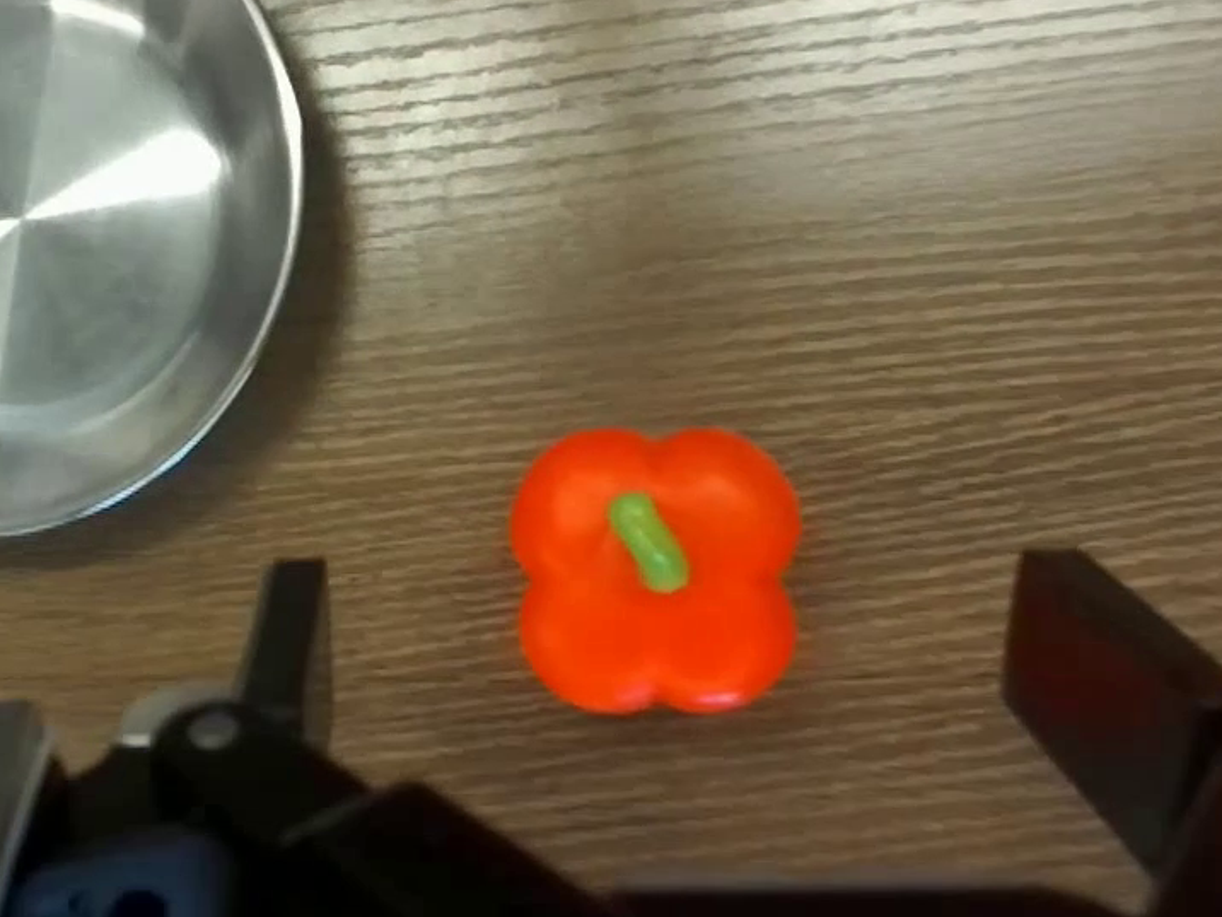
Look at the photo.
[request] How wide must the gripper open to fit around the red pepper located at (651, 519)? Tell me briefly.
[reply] Something like 1.6 in.
